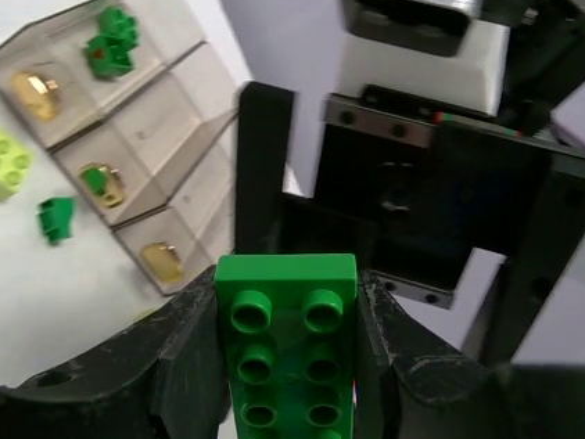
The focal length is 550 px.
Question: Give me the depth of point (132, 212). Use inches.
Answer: The camera is 17.5 in from point (132, 212).

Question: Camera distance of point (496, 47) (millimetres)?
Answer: It's 192 mm away.

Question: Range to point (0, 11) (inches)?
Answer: 17.2 in from the camera.

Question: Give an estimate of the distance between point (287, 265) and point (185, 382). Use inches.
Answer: About 1.6 in apart.

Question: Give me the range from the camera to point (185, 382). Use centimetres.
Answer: Maybe 9.0 cm.

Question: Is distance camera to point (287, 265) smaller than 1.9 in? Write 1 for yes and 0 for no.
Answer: 0

